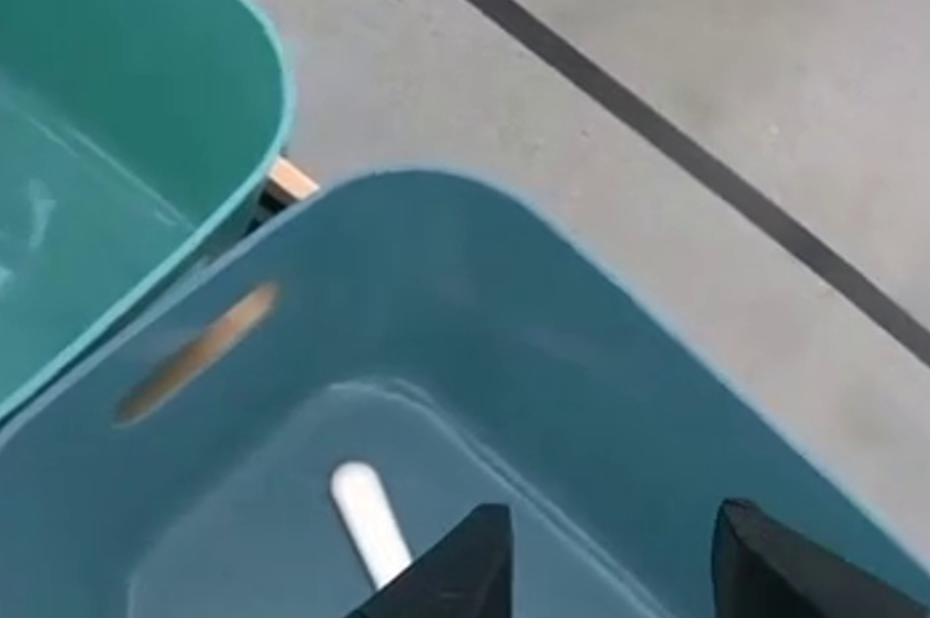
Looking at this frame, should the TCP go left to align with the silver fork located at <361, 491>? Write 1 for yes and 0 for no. 1
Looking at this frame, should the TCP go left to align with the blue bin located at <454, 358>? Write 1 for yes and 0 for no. 1
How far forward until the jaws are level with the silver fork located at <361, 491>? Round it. 19 cm
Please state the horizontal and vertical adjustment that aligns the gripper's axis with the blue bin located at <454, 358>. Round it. left by 4 cm, down by 5 cm
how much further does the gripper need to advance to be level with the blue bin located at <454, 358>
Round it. 21 cm
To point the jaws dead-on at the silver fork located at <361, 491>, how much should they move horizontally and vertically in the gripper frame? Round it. left by 8 cm, down by 9 cm
